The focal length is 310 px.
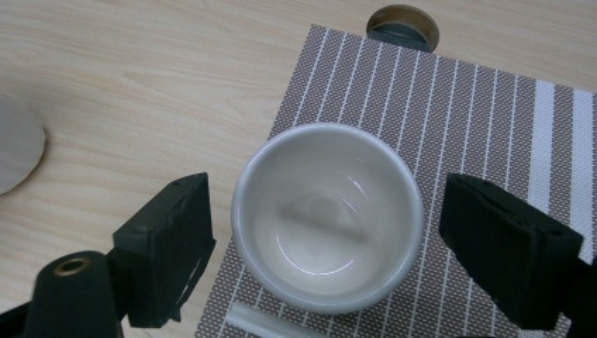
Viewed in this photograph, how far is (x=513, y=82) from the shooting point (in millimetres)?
196

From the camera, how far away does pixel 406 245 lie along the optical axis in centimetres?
9.9

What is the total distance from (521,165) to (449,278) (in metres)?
0.080

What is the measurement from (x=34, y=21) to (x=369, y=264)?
281mm

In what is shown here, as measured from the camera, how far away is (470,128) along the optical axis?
0.607 ft

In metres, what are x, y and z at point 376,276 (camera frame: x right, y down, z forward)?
(0.026, 0.036, 0.102)

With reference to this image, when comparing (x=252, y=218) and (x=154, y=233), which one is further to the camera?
(x=252, y=218)

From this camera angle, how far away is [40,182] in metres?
0.179

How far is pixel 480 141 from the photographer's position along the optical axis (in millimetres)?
182

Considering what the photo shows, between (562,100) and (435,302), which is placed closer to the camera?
(435,302)

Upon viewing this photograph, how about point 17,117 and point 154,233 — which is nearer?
point 154,233

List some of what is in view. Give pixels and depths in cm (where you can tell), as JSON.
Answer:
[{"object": "striped placemat", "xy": [451, 111], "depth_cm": 18.9}, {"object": "white cup", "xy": [327, 217]}]

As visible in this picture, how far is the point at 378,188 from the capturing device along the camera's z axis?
116mm

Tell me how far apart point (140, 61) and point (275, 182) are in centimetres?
15.5

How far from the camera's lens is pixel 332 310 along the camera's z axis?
9.1 cm

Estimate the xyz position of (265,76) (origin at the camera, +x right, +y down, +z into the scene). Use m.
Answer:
(-0.021, -0.060, 0.201)

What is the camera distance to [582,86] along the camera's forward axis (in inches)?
7.64
